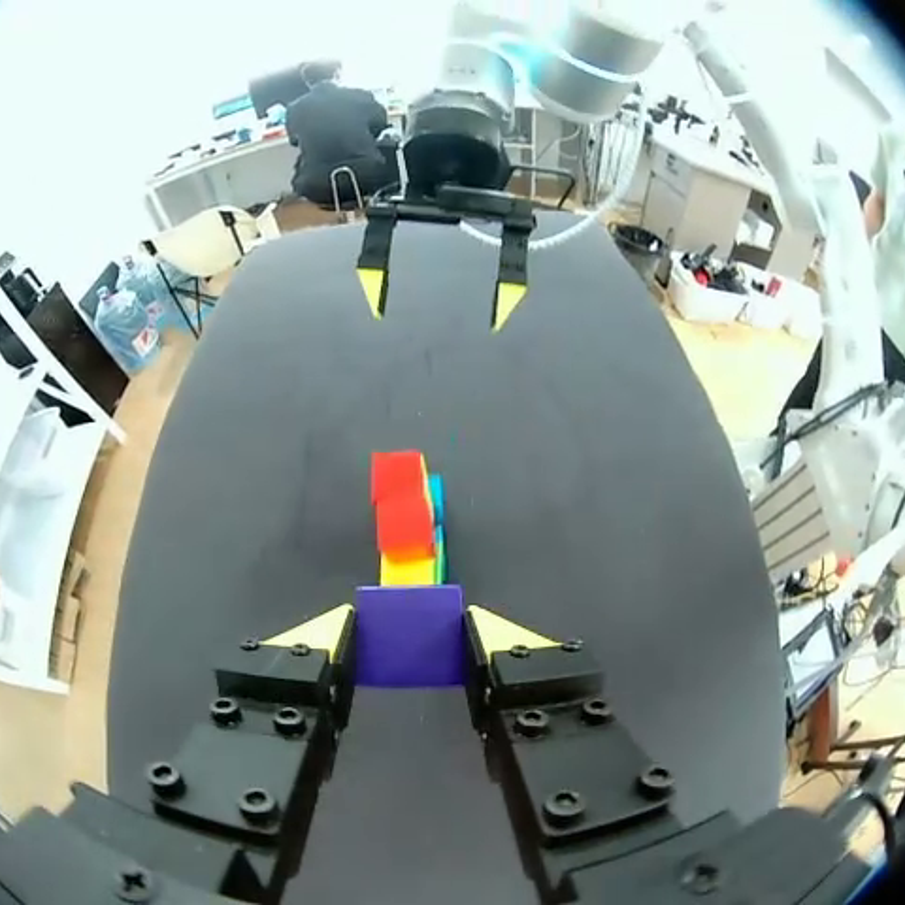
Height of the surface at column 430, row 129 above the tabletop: 0.268 m.
